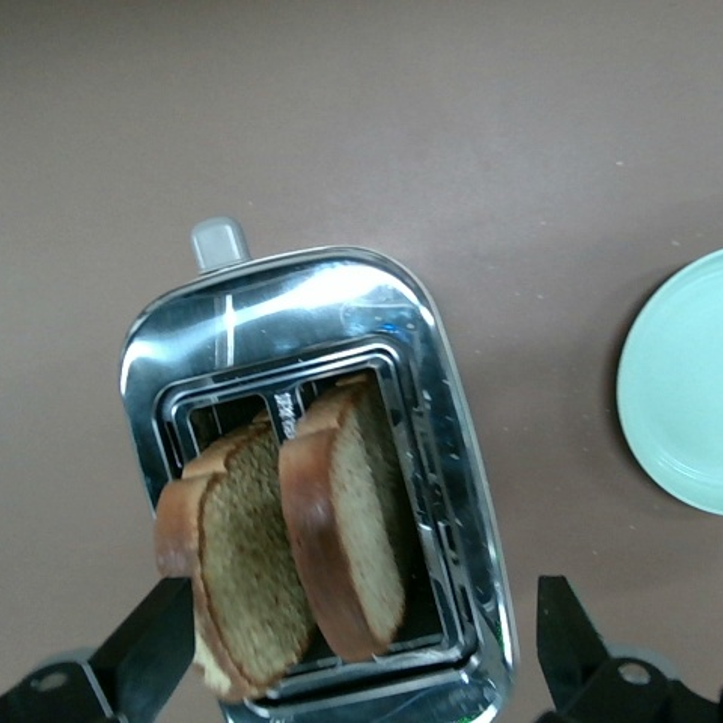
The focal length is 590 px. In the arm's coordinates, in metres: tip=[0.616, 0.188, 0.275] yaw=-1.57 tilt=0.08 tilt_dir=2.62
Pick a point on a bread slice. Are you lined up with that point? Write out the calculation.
Bread slice: pixel (347, 512)
Going straight down, the gripper lands at: (393, 454)
Offset right in the picture ≈ -0.015 m
Offset up in the picture ≈ -0.005 m
Picture right, in the arm's axes = (cos(yaw), sin(yaw)) = (cos(-1.57), sin(-1.57)) = (0.001, -1.000)
Picture up, in the arm's axes = (-sin(yaw), cos(yaw)) = (1.000, 0.001)
Move = offset right × picture right + offset up × picture up = -0.015 × (0.001, -1.000) + (-0.005) × (1.000, 0.001) = (-0.005, 0.015) m
Goal = tip + move = (0.616, 0.188) + (-0.005, 0.015) = (0.611, 0.203) m
Length of the move = √((-0.005)² + 0.015²) = 0.016 m
Lined up (within 0.02 m)? 0.016 < 0.02, so yes
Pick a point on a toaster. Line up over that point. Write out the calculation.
Toaster: pixel (246, 342)
Going straight down, the gripper lands at: (393, 454)
Offset right in the picture ≈ -0.062 m
Offset up in the picture ≈ 0.059 m
Picture right, in the arm's axes = (cos(yaw), sin(yaw)) = (cos(-1.57), sin(-1.57)) = (0.001, -1.000)
Picture up, in the arm's axes = (-sin(yaw), cos(yaw)) = (1.000, 0.001)
Move = offset right × picture right + offset up × picture up = -0.062 × (0.001, -1.000) + 0.059 × (1.000, 0.001) = (0.059, 0.062) m
Goal = tip + move = (0.616, 0.188) + (0.059, 0.062) = (0.675, 0.250) m
Length of the move = √(0.059² + 0.062²) = 0.086 m
Already lined up (within 0.02 m)? 0.086 ≥ 0.02, so no
